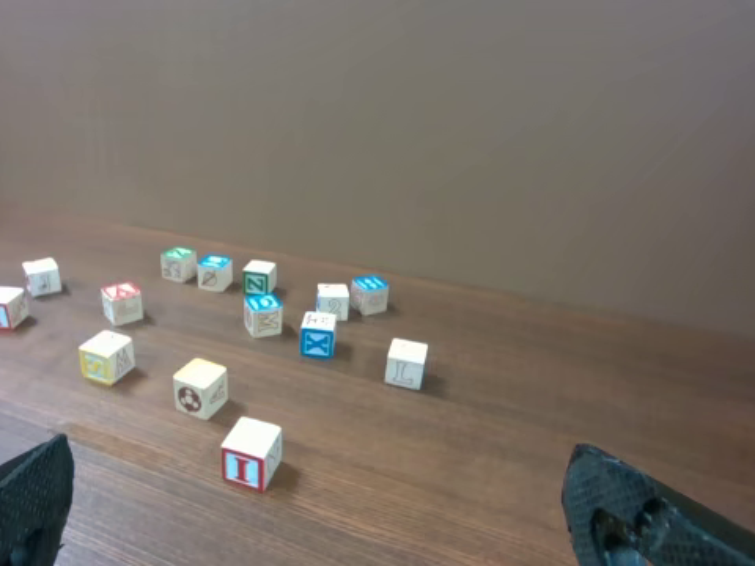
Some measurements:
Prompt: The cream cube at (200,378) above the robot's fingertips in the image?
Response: Yes.

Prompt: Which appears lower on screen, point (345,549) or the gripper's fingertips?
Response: Point (345,549) is lower in the picture.

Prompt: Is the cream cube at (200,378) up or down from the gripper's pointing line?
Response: To aim directly at the cream cube at (200,378), the end effector must shift, in its own frame, down.

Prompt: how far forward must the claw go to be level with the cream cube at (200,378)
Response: The gripper's remaining advance to be level with the cream cube at (200,378) is 24.1 centimeters.

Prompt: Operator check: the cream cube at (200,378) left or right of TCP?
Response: Aligning the TCP with the cream cube at (200,378) requires a shift to the left.

